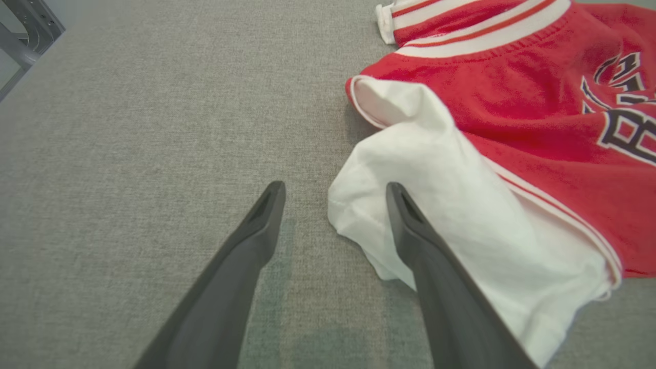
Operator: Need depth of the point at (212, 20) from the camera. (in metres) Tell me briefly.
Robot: Approximately 0.216 m.
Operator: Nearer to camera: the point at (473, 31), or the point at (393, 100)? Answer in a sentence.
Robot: The point at (393, 100) is in front.
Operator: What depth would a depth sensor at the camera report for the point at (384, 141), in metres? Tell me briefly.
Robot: About 0.106 m.
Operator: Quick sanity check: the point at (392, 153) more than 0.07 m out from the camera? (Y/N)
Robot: Y
